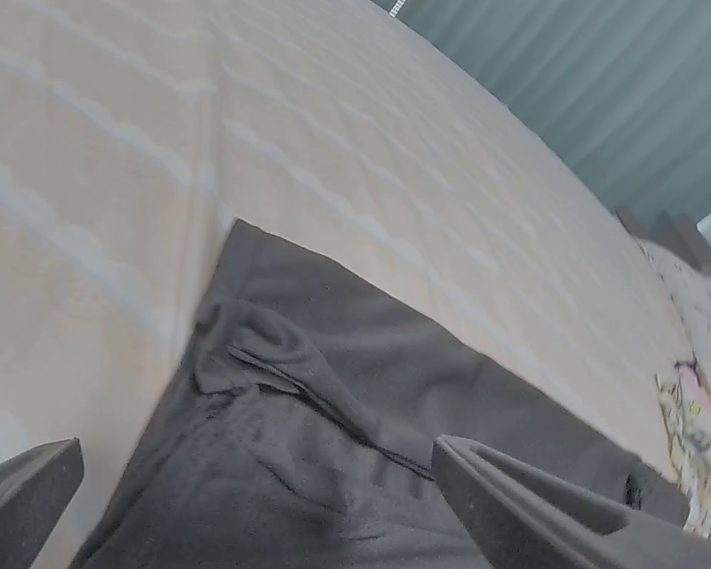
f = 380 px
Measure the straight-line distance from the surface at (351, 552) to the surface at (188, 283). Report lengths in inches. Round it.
~5 in
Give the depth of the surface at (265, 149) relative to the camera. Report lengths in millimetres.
~246 mm
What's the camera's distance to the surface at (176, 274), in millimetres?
~156 mm
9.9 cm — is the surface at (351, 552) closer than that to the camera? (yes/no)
No
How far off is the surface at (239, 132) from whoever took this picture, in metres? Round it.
~0.24 m
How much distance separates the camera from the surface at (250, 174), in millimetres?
~222 mm
